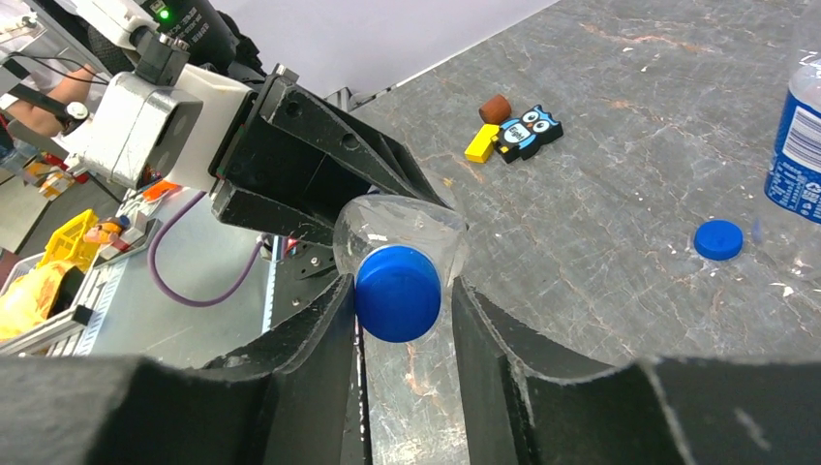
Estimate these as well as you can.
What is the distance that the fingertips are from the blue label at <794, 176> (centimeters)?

The distance from the fingertips to the blue label at <794, 176> is 23.9 cm.

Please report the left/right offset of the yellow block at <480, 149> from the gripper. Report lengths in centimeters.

The arm's lateral step to align the jaws with the yellow block at <480, 149> is 8.5 cm right.

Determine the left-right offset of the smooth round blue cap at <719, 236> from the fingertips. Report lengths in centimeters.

The arm's lateral step to align the jaws with the smooth round blue cap at <719, 236> is 23.6 cm right.

